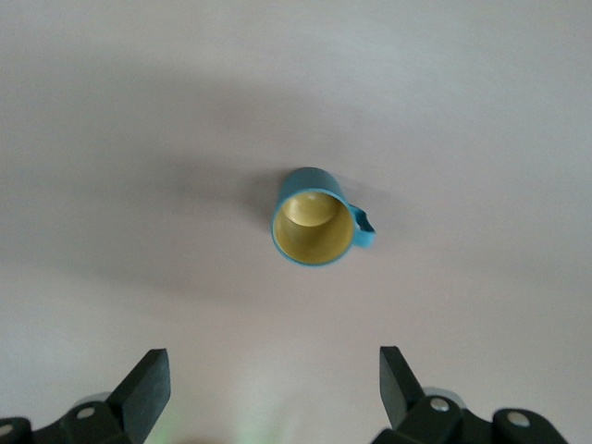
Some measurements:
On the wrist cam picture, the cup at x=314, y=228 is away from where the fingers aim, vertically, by 2.1 cm up.
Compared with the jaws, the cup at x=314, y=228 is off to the right.
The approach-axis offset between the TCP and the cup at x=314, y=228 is 27.6 cm.
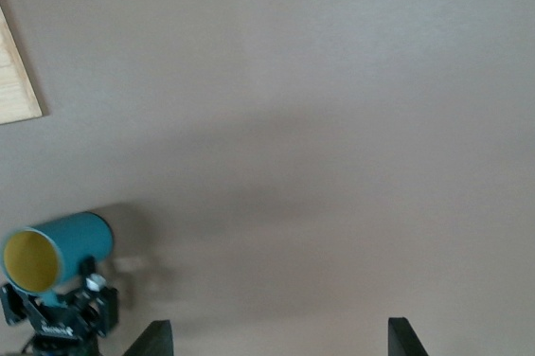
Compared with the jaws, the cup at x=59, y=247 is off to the left.
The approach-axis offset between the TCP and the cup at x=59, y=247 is 24.9 cm.
